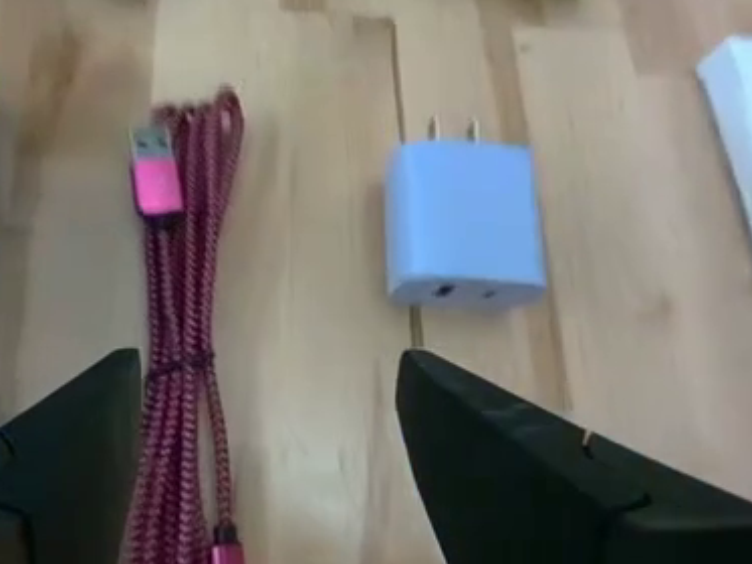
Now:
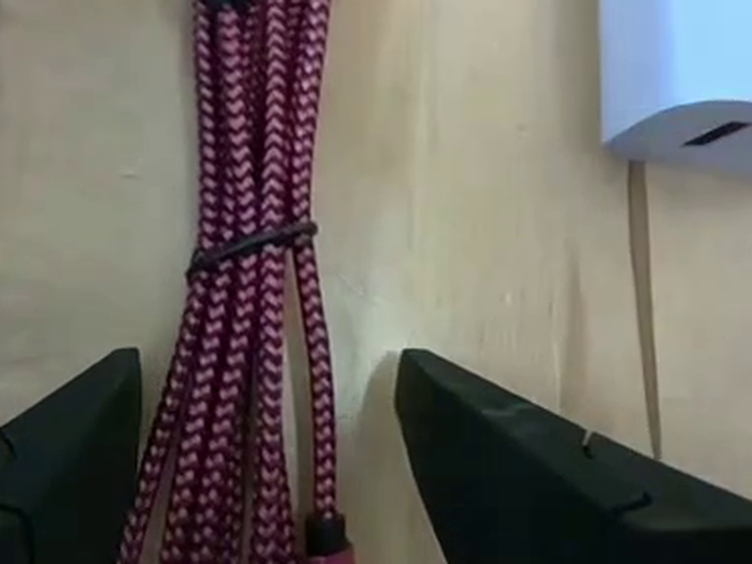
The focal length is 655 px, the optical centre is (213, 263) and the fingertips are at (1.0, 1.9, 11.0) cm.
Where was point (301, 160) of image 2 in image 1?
[204, 315]
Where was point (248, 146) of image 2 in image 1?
[174, 307]
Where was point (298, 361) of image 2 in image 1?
[206, 434]
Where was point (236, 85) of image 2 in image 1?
[167, 273]
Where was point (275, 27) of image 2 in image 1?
[189, 239]
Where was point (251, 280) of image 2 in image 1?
[177, 386]
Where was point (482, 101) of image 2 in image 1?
[320, 268]
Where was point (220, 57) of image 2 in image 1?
[159, 258]
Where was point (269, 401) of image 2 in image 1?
[186, 464]
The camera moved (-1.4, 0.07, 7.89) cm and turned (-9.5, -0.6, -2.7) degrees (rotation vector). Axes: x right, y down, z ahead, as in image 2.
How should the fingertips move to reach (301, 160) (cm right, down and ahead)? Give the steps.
Match in image 1: (204, 315)
Lens distortion: small
Corrected for the turn = (204, 315) rotated by (9.5, 0.6, 2.7) degrees = (211, 206)
Parallax in x = 211 - 301 = -90 px
Pixels from centre = 211 - 213 = -2 px
Depth = (focal length * move right - pixels from centre * move ahead) / parallax = (655 * (-1.4) - (-2) * 7.89) / (-90) = (-917 - (-15.78)) / (-90) = -901.22 / (-90) = 10.0 cm
Right of the camera = (x - centre x) * depth / focal length = (301 - 213) * 10.0 / 655 = 1.3 cm
Down from the camera = (y - centre y) * depth / focal length = (160 - 263) * 10.0 / 655 = -1.6 cm
Offset = (right, down, depth) - fingertips = (1.3, -1.6, 10.0) - (1.0, 1.9, 11.0) = (0.3, -3.5, -1.0) cm
Would closing now pinch that exact spot? no
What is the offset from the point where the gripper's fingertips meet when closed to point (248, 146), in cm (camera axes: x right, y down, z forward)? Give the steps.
Match in image 1: (174, 307)
Lens distortion: small
Corrected for the turn = (174, 307) rotated by (9.5, 0.6, 2.7) degrees = (181, 196)
Parallax in x = 181 - 248 = -67 px
Pixels from centre = 181 - 213 = -32 px
Depth = (focal length * move right - pixels from centre * move ahead) / parallax = (655 * (-1.4) - (-32) * 7.89) / (-67) = (-917 - (-252.48)) / (-67) = -664.52 / (-67) = 9.9 cm
Right of the camera = (x - centre x) * depth / focal length = (248 - 213) * 9.9 / 655 = 0.5 cm
Down from the camera = (y - centre y) * depth / focal length = (146 - 263) * 9.9 / 655 = -1.8 cm
Offset = (right, down, depth) - fingertips = (0.5, -1.8, 9.9) - (1.0, 1.9, 11.0) = (-0.5, -3.7, -1.1) cm
Would closing now pinch that exact spot? no
